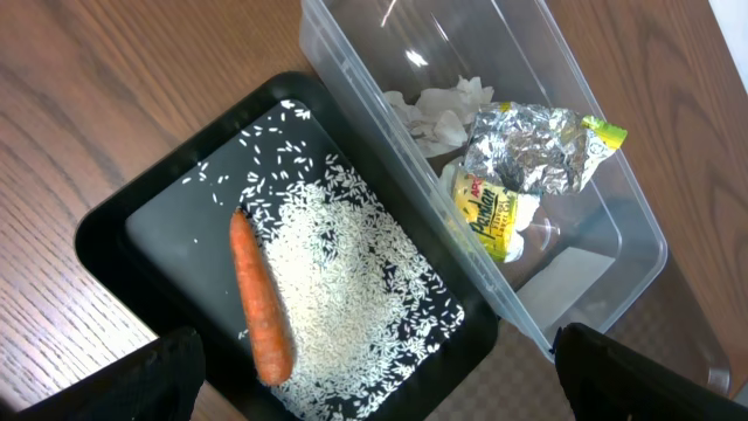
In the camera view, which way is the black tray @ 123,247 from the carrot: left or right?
left
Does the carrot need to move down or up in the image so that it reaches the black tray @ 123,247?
up
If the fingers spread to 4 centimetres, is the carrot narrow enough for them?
yes
